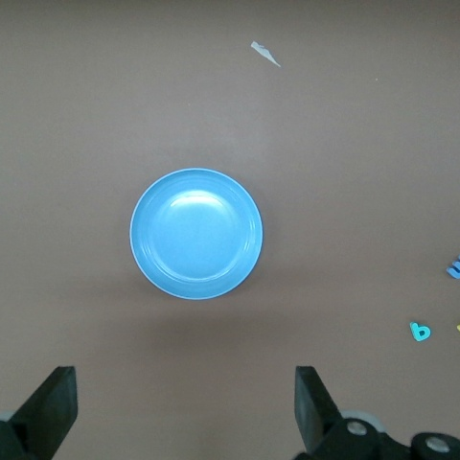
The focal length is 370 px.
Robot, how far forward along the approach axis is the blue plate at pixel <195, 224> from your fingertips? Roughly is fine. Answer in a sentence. Only counting the approach direction, the blue plate at pixel <195, 224> is forward of the fingertip plane by 41cm.
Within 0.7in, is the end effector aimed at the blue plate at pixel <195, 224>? Nope
